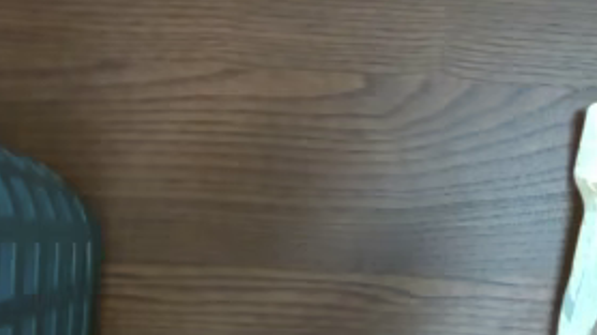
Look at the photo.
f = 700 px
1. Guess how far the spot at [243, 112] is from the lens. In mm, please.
444 mm.
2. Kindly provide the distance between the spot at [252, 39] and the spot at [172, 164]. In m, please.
0.090 m.
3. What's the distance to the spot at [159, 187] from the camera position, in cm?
44.8 cm.
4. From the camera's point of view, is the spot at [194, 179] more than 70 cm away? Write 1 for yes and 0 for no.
0
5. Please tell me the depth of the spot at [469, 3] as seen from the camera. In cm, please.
43.0 cm.
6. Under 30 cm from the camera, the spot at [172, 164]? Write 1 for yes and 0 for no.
0
